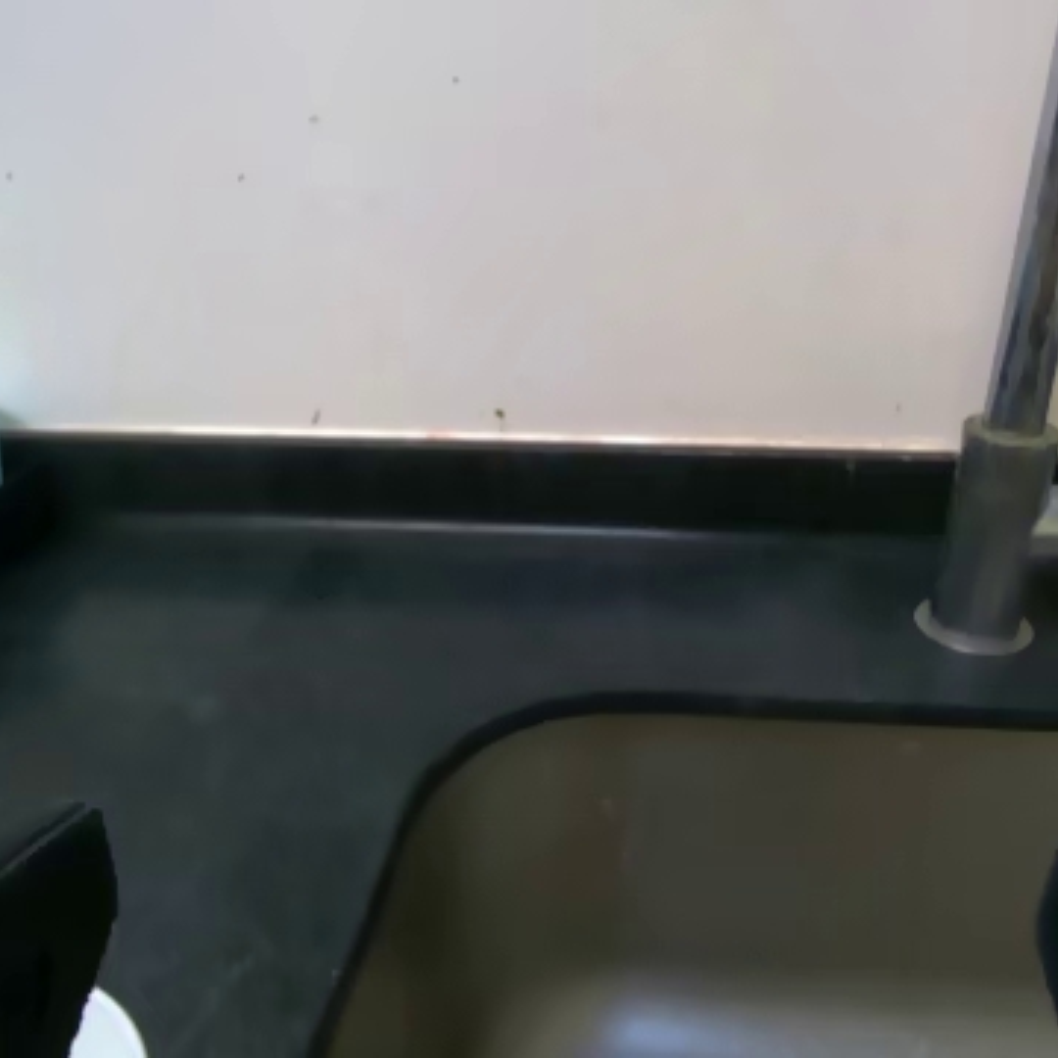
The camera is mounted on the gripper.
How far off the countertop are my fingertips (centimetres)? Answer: 16.3
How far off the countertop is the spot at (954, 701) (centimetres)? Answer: 0.0
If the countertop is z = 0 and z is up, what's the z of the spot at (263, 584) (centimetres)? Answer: 0.0
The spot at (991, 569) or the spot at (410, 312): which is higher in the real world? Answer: spot at (410, 312)
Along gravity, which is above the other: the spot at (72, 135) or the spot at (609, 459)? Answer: spot at (72, 135)
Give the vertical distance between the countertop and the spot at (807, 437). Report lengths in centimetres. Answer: 4.9
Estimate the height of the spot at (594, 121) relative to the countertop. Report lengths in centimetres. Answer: 19.5
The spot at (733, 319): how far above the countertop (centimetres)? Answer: 10.8
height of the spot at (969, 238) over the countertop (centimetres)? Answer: 14.6
